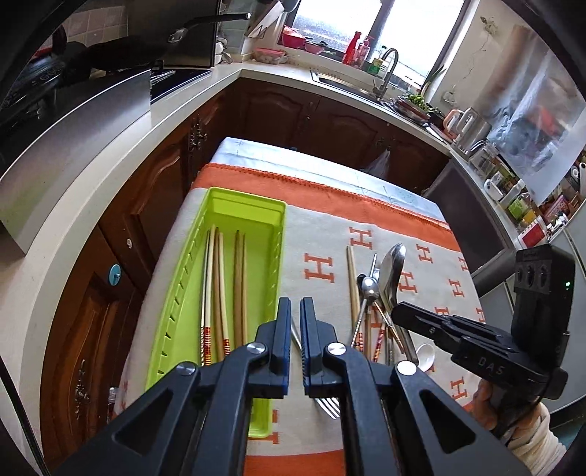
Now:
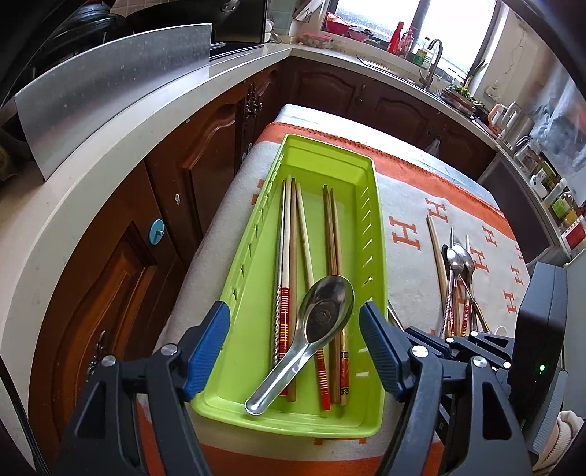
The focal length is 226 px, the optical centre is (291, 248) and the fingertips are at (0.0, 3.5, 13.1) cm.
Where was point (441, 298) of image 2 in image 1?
[351, 325]
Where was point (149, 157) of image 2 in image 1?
[100, 221]
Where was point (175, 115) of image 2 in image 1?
[117, 182]
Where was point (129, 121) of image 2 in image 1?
[79, 196]
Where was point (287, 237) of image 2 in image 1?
[209, 284]
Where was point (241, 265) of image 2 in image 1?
[170, 314]
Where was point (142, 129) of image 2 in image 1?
[90, 205]
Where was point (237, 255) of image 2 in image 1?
[165, 308]
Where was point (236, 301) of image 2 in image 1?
[171, 339]
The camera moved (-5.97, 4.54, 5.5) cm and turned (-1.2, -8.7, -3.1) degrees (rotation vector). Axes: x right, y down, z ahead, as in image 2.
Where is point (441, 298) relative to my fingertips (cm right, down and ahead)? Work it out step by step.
Match in image 1: (351, 325)
Lens distortion: too large to triangulate
Estimated depth ≈ 22.5 cm
Right of the camera ≈ 18.2 cm
Down from the camera ≈ 6.0 cm
Offset = (right, down, depth) - fingertips = (18.2, 6.0, 22.5) - (0.0, 3.5, 13.1) = (18.2, 2.5, 9.4) cm
Would the fingertips close on that exact spot? no
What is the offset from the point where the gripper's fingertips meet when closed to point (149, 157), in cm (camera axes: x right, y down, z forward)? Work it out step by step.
Match in image 1: (100, 221)
Lens distortion: too large to triangulate
Estimated depth ≈ 20.6 cm
Right of the camera ≈ -16.4 cm
Down from the camera ≈ -10.5 cm
Offset = (right, down, depth) - fingertips = (-16.4, -10.5, 20.6) - (0.0, 3.5, 13.1) = (-16.4, -14.0, 7.5) cm
Would the fingertips close on that exact spot? no
